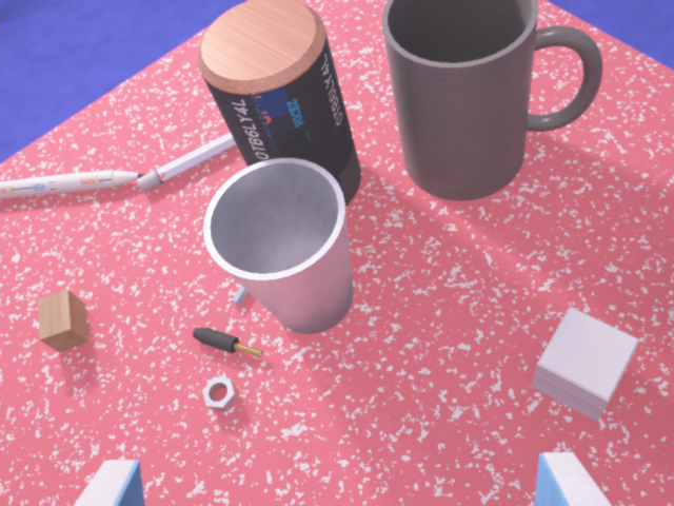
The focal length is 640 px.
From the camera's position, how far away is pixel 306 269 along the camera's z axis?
0.286 m

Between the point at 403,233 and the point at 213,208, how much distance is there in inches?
4.92

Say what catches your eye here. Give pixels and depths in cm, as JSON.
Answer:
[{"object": "block", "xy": [62, 320], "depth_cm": 37.5}, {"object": "can", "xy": [280, 88], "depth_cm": 30.1}, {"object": "nut", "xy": [215, 388], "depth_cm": 35.3}, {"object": "mug", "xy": [476, 99], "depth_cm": 31.5}, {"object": "plug", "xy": [223, 342], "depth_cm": 36.0}, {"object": "cup", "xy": [283, 235], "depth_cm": 36.0}]

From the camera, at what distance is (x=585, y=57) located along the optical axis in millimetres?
324

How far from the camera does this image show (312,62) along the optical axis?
0.303 metres

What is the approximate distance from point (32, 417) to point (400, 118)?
27.1cm

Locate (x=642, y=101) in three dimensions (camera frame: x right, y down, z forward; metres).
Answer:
(0.195, -0.096, 0.401)

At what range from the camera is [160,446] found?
0.347m

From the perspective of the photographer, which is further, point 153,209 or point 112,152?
point 112,152

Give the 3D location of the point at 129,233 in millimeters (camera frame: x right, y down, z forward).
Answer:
(-137, -13, 425)

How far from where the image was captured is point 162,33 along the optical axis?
1.912 m

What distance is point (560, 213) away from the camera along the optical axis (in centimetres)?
37.2

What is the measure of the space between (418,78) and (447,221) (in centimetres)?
10.1

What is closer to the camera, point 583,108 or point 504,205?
point 583,108

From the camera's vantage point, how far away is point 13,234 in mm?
444

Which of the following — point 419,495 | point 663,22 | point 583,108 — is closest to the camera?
point 419,495

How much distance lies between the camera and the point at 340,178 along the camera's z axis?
375 mm

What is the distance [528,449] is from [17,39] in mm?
2178
